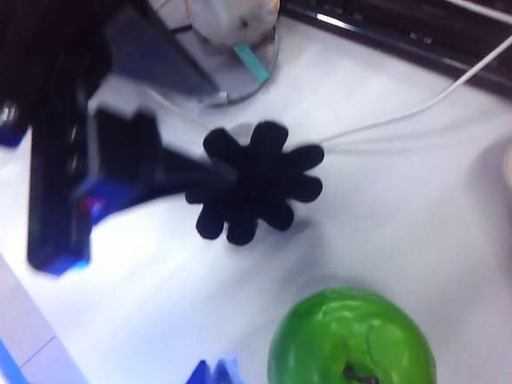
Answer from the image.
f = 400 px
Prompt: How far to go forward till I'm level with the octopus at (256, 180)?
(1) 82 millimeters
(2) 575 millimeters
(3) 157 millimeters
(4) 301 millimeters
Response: (3) 157 millimeters

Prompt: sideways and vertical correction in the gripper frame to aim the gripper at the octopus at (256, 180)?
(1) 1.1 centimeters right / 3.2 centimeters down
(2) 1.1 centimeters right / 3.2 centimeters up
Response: (1) 1.1 centimeters right / 3.2 centimeters down

